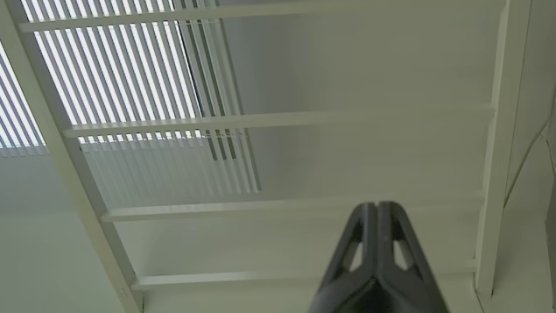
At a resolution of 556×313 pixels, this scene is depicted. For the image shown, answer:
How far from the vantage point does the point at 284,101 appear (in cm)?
101.8

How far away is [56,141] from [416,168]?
2.504 feet

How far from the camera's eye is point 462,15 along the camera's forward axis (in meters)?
0.854

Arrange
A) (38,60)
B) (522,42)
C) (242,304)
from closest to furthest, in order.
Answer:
(522,42), (38,60), (242,304)

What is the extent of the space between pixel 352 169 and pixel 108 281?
66.6cm

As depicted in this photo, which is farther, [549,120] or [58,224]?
[58,224]

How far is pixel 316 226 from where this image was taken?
3.445ft

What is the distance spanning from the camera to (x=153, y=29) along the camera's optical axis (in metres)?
0.874

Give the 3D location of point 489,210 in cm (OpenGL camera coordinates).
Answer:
(42.9, -11.1, -80.7)

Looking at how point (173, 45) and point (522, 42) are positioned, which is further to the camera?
point (173, 45)

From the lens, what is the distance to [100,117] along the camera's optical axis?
3.264ft

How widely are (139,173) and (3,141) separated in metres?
0.419

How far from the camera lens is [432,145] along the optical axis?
0.999 m

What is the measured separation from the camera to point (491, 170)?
0.765m

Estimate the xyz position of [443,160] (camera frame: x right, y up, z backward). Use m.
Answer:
(0.410, -0.010, -1.011)

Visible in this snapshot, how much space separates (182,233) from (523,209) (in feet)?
2.773

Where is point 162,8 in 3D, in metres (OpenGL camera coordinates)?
(-0.212, 0.280, -0.885)

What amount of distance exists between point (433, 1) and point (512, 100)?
221 millimetres

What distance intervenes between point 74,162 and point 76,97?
15.2 centimetres

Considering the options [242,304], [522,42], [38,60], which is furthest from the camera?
[242,304]

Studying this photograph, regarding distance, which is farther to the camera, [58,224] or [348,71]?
[58,224]

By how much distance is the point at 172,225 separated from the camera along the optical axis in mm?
1138

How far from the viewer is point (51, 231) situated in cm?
121.8
